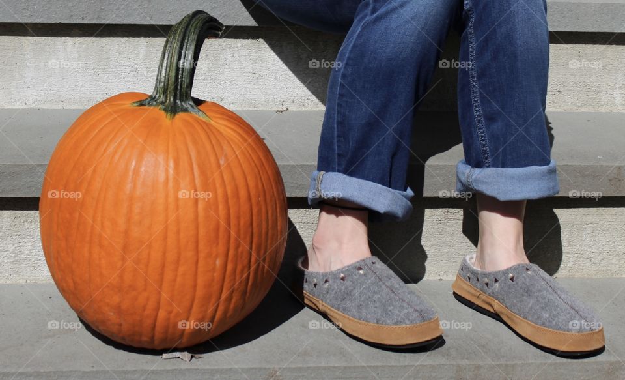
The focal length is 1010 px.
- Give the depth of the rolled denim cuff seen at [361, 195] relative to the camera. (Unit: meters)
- Approximately 1.58 m.
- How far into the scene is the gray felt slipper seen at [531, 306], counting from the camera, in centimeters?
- Approximately 160 cm.
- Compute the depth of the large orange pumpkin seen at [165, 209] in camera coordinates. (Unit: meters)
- Approximately 1.43 m.
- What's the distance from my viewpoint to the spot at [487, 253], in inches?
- Approximately 66 in.
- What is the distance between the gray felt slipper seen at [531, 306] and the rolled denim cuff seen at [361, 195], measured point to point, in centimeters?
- Approximately 32 cm.
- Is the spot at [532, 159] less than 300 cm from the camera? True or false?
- True.
